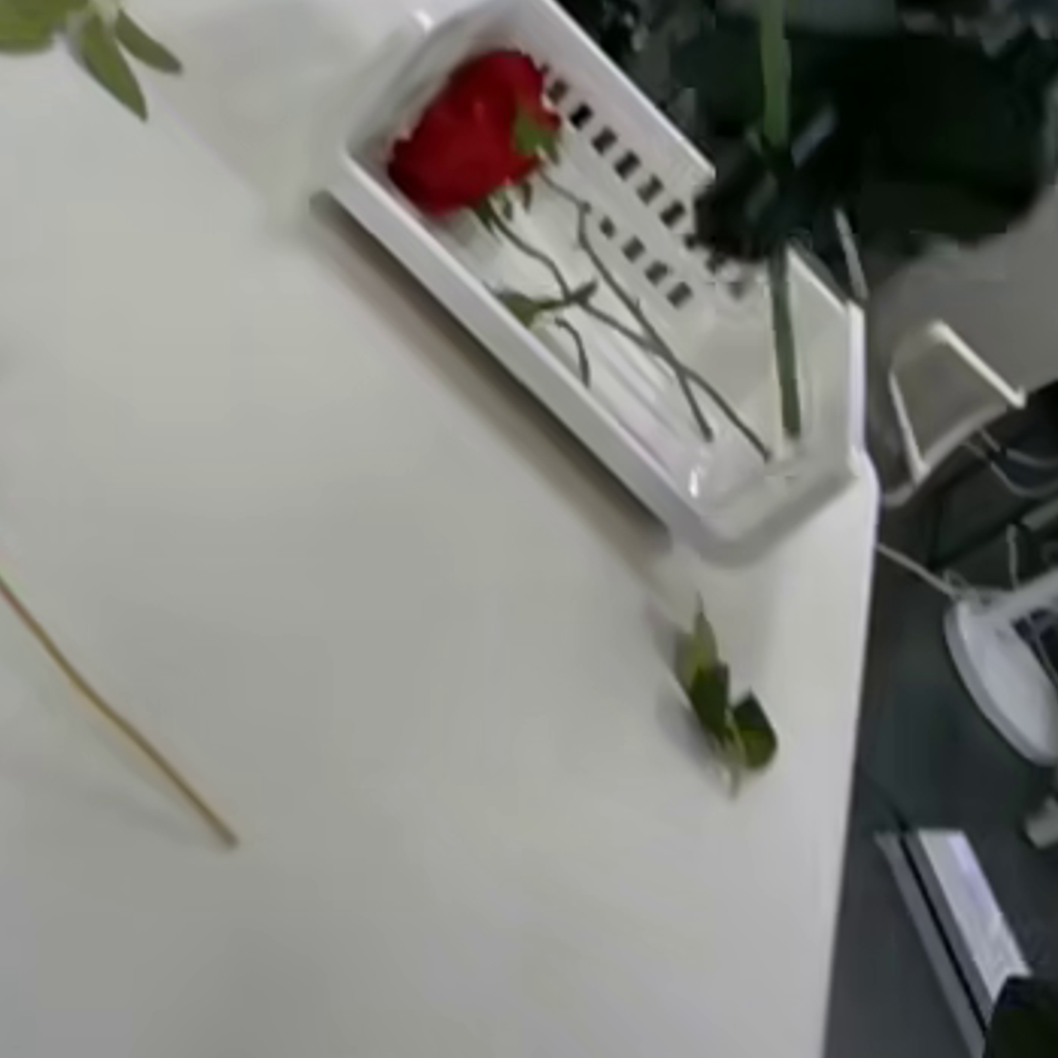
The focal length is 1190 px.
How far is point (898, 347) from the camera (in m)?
2.023
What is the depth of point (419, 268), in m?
0.685
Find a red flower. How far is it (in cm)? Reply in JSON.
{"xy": [495, 119], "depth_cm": 74.1}
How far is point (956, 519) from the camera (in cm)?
348.0
